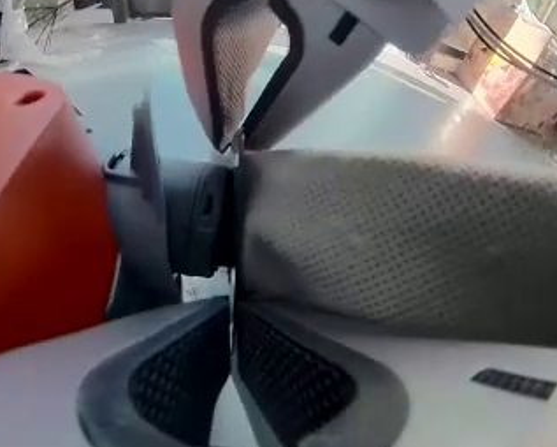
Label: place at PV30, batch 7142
### depth of the point at (x=180, y=217)
(Unit: metres) Leave out the unit.
0.110

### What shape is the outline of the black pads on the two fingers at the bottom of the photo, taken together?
Roughly a V shape, upside down

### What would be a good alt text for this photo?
A close-up from a gripper's camera shows its padded fingers beside a grey item, with a pale surface behind.

### Say whether pixel (x=313, y=92) sits closer to the lens than pixel (x=64, y=13) does. Reply YES or NO.
YES.

### distance from pixel (x=224, y=41) to the point at (x=180, y=217)? (Unit: metres) Leave out the unit.
0.089

### Estimate, in the real 3D scene, the distance from pixel (x=313, y=92) to pixel (x=271, y=99). (Unit: metres) Leave out the unit.
0.022

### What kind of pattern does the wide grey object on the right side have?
It is covered in rows of small dark dots.

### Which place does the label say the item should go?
The label says it should go at PV30.

